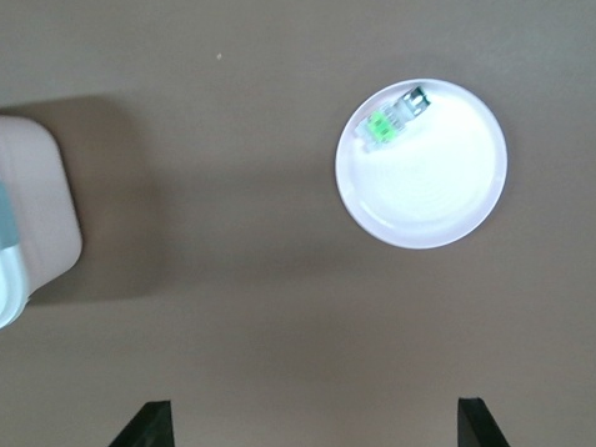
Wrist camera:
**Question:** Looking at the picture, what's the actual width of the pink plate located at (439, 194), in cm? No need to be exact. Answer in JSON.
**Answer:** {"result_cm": 19}

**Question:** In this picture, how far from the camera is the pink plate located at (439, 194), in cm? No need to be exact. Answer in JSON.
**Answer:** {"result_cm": 55}

